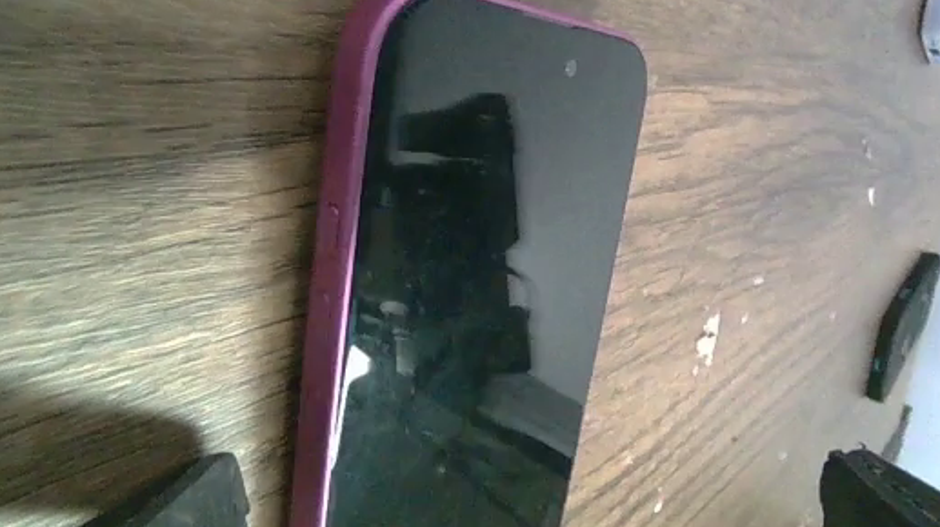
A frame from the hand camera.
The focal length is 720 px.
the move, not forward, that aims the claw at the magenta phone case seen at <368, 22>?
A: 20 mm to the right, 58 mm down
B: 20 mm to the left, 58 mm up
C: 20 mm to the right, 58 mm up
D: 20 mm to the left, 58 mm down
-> B
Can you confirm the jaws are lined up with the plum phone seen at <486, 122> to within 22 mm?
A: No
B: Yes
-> A
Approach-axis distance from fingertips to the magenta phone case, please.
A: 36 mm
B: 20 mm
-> B
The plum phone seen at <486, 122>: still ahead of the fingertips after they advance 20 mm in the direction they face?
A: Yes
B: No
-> A
